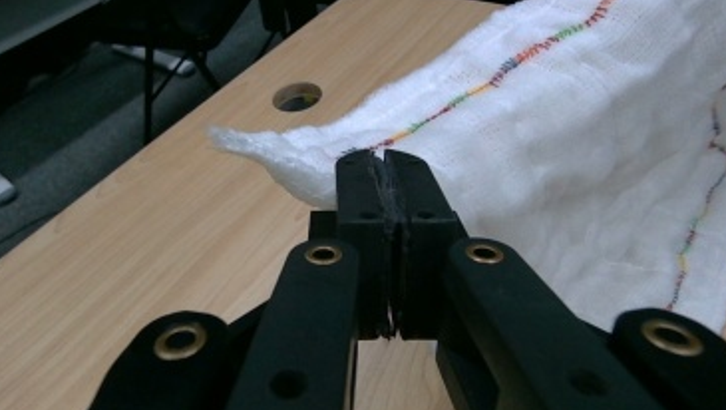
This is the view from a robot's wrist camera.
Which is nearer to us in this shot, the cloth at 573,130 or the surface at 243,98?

the cloth at 573,130

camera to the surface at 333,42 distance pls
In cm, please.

48.5 centimetres

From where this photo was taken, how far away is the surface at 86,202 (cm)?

35.3 centimetres

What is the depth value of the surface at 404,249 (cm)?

8.6 centimetres

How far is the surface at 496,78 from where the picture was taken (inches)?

6.3 inches

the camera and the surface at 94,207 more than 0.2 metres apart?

yep

